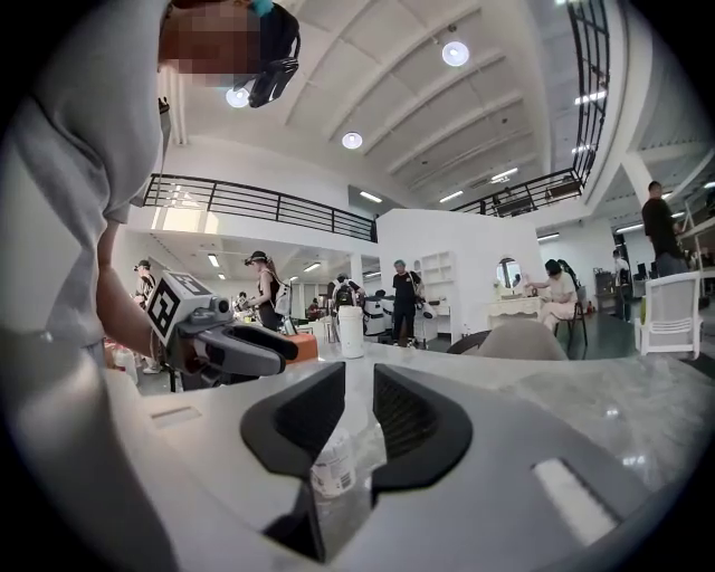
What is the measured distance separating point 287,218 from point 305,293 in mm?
4477

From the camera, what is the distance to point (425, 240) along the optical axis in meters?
3.82

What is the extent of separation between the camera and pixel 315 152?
14.204ft

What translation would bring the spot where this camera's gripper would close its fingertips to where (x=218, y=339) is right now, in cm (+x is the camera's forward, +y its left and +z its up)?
(3.1, 14.2, -0.8)

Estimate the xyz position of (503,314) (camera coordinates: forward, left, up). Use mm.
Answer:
(2339, -2405, -583)

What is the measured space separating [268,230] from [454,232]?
13.074 ft

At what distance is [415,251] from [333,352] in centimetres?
380.3

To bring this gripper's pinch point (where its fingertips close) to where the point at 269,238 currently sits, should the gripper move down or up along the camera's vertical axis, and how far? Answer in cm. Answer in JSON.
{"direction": "up", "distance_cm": 95.1}

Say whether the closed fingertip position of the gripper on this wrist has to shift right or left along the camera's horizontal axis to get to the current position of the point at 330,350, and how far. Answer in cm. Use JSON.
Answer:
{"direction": "left", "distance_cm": 13.3}

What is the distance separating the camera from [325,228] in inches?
173.46

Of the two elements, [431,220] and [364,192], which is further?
[364,192]

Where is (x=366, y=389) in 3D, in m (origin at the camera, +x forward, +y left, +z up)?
(0.343, -0.011, -0.248)

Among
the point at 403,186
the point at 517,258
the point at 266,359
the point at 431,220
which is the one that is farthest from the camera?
the point at 403,186

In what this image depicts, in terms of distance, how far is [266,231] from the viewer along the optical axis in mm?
3240

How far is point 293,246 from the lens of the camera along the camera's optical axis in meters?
3.78

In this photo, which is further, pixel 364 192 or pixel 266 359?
pixel 364 192

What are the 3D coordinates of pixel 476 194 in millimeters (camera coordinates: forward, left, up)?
(6377, -5269, 3943)

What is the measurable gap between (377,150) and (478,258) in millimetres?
5136

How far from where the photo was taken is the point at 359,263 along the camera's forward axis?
184.41 inches

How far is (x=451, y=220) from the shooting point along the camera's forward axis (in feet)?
10.83

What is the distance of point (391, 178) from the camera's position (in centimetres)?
628.7

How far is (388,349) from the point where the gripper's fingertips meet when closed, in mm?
609

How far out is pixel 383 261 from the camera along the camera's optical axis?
4936 millimetres

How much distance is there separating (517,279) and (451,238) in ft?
5.10

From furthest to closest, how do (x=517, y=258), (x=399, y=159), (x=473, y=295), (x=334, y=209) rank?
(x=399, y=159) → (x=334, y=209) → (x=473, y=295) → (x=517, y=258)

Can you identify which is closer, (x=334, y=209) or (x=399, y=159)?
(x=334, y=209)

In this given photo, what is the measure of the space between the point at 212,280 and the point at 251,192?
460.8cm
